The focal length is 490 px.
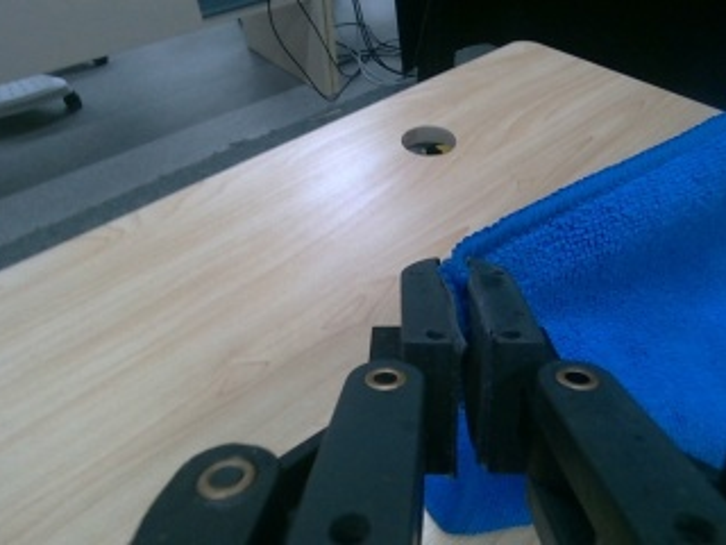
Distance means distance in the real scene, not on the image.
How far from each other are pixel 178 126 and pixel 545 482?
1717mm

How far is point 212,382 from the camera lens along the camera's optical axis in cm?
28.4

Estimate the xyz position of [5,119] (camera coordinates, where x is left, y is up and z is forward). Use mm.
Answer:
(1138, 491, 1660)

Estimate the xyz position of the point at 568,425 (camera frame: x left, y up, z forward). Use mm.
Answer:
(-25, -19, 59)

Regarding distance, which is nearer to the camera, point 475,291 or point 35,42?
point 475,291

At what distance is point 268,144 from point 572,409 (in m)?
1.527

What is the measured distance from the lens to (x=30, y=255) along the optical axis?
48.36 inches

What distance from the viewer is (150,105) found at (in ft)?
5.552

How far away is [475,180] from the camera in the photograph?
1.305 feet

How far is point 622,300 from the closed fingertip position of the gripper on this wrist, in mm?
60

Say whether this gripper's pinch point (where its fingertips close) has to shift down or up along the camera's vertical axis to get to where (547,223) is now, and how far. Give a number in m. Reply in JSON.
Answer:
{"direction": "up", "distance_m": 0.019}

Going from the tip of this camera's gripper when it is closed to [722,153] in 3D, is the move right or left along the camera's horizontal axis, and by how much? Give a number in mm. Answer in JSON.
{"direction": "right", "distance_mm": 96}

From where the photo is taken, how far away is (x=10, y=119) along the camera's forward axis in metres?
1.659

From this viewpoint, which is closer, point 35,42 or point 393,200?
point 393,200

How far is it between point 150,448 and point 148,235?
0.170 m

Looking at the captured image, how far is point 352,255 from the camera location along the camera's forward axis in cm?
34.6

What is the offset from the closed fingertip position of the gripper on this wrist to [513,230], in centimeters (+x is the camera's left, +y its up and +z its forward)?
(-1.7, 1.7, 0.0)

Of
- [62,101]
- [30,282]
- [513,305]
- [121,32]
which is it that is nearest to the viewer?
[513,305]

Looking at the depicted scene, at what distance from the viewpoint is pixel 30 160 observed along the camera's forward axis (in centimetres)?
150.0

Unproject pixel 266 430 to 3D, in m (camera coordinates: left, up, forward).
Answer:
(0.050, -0.082, 0.262)

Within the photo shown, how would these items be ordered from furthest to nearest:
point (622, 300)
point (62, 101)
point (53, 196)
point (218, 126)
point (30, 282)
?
point (62, 101) > point (218, 126) > point (53, 196) > point (30, 282) > point (622, 300)

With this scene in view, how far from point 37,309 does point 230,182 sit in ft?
0.531

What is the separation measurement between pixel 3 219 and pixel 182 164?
0.455 m

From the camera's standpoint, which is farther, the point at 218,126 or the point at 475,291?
the point at 218,126

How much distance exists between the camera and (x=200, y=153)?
148.7 cm

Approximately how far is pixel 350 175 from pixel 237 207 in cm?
9.4

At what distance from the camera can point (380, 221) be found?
14.53 inches
